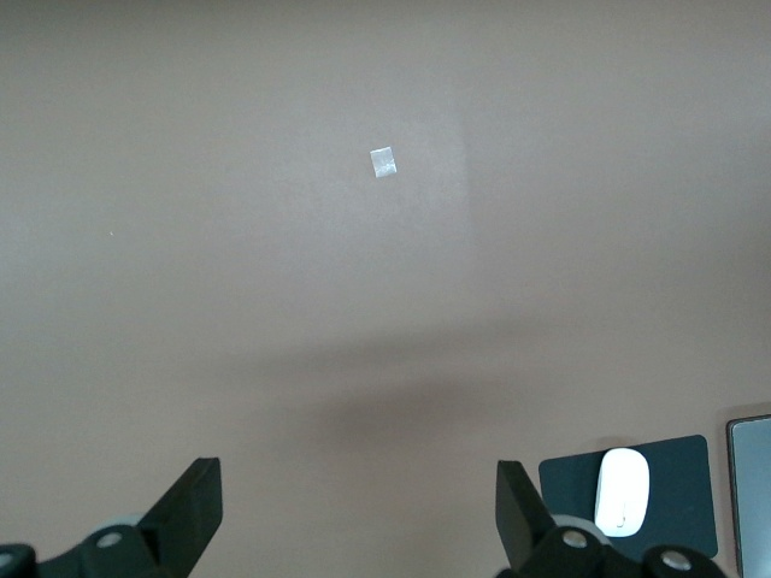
wondering how long the mouse at [624, 491] is
Roughly is fine.
Answer:
Approximately 4 inches.
Across, is the mouse at [624, 491] bigger than 3.1 inches? Answer yes or no.
Answer:
no
Depth estimate for the mouse at [624, 491], please. Roughly is fine.
Answer:
It's 22 inches away.
